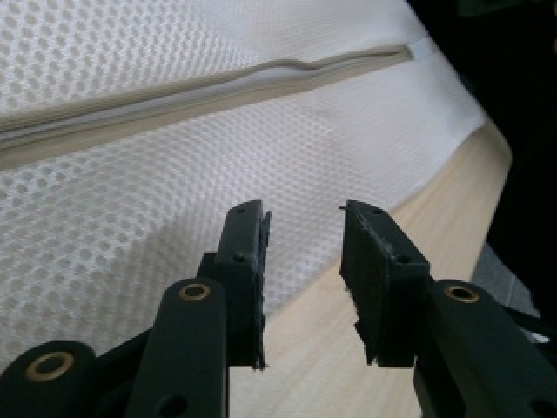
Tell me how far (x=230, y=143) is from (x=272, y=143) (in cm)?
2.3

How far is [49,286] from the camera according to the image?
0.08 m

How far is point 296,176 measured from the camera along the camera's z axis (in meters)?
0.17

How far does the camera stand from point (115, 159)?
12.8 cm

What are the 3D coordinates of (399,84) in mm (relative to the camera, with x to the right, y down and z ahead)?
(89, -91, 278)

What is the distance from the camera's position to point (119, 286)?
9.3 cm

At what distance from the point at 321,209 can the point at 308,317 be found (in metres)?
0.05

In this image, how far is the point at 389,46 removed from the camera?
286 millimetres

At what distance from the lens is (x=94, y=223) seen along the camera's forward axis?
0.12 m

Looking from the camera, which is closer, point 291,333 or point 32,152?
point 32,152

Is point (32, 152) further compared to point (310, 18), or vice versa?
point (310, 18)

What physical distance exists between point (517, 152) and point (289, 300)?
366 millimetres

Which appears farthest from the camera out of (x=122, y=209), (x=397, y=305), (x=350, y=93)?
(x=350, y=93)

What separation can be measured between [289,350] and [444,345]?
8.6cm

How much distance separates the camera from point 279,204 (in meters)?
0.16

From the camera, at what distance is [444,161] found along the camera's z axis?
272 mm

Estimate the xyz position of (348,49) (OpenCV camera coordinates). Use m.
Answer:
(0.047, -0.106, 0.251)

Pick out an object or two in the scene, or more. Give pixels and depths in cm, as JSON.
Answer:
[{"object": "zipper", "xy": [162, 100], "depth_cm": 14.5}]
